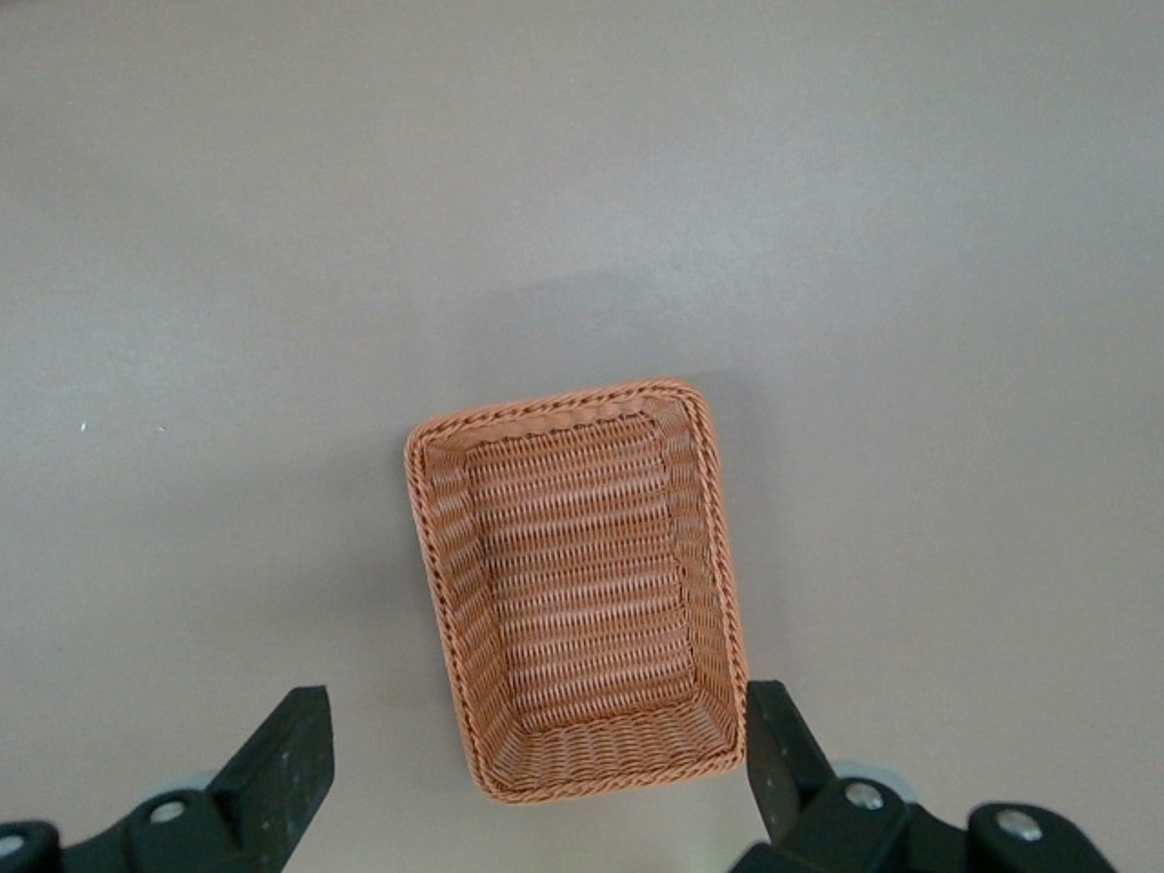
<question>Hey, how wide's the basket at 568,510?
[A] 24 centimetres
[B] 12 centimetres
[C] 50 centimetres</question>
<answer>A</answer>
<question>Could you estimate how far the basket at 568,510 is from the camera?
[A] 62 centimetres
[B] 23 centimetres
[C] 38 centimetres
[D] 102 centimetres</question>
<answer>A</answer>
